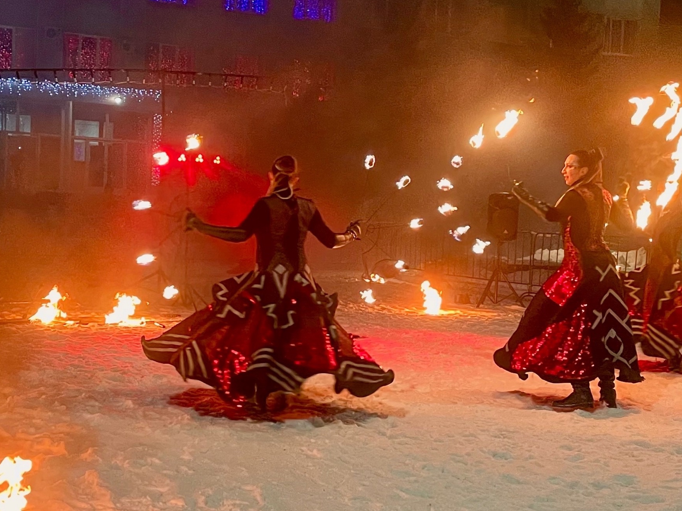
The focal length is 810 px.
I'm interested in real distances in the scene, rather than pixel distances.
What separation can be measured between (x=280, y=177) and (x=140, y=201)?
164cm

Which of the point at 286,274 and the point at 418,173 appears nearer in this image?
the point at 286,274

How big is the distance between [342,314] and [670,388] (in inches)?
216

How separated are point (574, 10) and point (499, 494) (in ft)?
95.1

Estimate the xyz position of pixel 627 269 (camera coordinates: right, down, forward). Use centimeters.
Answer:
(576, 27, 1669)

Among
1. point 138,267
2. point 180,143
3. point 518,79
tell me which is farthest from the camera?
point 518,79

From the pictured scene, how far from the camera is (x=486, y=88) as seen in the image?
93.3 feet

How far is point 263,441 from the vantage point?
578 centimetres

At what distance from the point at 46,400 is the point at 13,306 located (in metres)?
5.44

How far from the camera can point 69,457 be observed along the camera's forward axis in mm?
5238

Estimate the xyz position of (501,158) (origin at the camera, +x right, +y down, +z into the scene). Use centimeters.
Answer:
(551, -334, 2806)

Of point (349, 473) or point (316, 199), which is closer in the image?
point (349, 473)

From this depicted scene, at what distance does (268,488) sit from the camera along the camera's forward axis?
4.86 m

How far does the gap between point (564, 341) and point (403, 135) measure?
20096 millimetres

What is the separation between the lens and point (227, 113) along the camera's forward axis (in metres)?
25.8

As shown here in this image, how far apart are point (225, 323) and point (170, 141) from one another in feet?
68.5

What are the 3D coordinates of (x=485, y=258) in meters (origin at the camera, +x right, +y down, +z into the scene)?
(3.36, 0.07, 19.15)

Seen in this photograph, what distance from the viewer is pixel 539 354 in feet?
23.0

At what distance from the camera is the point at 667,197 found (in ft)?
30.6

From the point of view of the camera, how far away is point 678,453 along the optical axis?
5.96 meters

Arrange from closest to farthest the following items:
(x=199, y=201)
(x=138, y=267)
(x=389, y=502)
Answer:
(x=389, y=502)
(x=138, y=267)
(x=199, y=201)

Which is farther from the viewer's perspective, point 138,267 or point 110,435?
point 138,267

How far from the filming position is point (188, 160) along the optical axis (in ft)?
35.7
